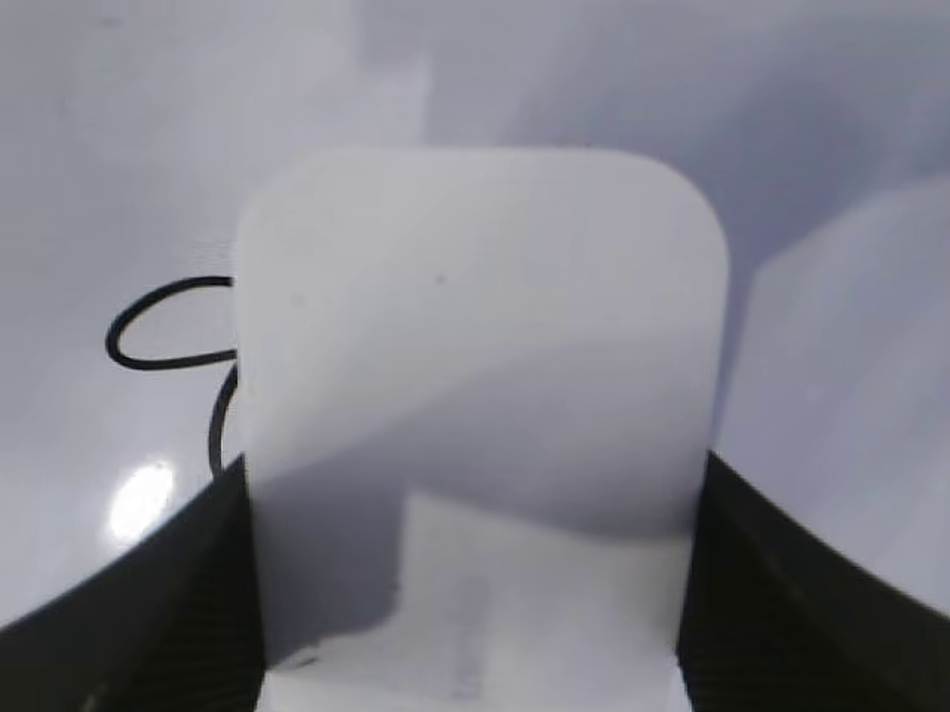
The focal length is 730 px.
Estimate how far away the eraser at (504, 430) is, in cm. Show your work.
Actual span ~ 6.3 cm
Edges: (238, 430), (710, 430)
Span in pixels = 710 - 238 = 472 px
Distance from the camera = focal length * actual span / span in pixels = 730 * 6.3 / 472 = 9.7 cm
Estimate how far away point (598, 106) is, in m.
0.15
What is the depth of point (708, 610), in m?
0.10
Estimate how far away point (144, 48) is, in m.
0.14
